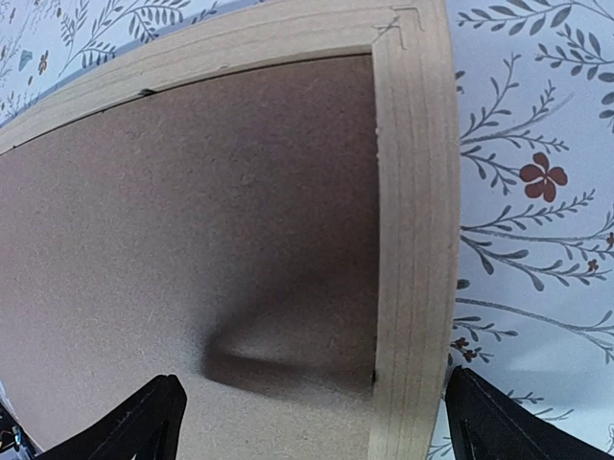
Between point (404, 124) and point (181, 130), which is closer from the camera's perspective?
point (404, 124)

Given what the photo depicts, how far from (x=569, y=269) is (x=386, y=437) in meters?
0.077

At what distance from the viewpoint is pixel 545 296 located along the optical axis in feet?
0.266

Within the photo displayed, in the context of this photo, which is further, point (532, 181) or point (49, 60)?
point (49, 60)

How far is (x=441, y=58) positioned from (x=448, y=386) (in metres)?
0.098

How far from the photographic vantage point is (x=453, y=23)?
0.079m

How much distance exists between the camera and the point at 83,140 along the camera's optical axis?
4.42 inches

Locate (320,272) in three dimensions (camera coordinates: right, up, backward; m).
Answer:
(0.003, -0.012, -0.088)

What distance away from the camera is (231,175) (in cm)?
9.3

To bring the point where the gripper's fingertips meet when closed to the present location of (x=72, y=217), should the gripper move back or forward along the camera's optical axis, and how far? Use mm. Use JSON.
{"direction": "forward", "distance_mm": 28}

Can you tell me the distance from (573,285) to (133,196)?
0.494ft

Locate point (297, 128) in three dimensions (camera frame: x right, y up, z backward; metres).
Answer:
(-0.003, 0.027, -0.085)

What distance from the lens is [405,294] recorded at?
0.261ft

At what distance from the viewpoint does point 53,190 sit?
125 mm

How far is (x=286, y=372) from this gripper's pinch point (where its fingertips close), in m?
0.011

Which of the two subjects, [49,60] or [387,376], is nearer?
[387,376]

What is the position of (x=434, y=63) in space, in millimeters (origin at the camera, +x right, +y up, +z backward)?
(31, 41, -70)

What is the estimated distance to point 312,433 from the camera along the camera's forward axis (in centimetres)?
9.8

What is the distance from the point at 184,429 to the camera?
11.7 centimetres

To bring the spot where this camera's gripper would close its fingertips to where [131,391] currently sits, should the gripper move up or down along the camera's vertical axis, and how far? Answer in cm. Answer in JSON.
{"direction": "down", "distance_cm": 2.4}

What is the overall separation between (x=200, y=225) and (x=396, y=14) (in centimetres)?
8.3

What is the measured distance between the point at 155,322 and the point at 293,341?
5.5 centimetres

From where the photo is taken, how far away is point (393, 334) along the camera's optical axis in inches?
3.20

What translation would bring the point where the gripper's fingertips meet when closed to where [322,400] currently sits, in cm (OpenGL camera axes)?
(0.3, -0.2, 0.0)

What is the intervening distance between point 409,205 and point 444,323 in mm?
32
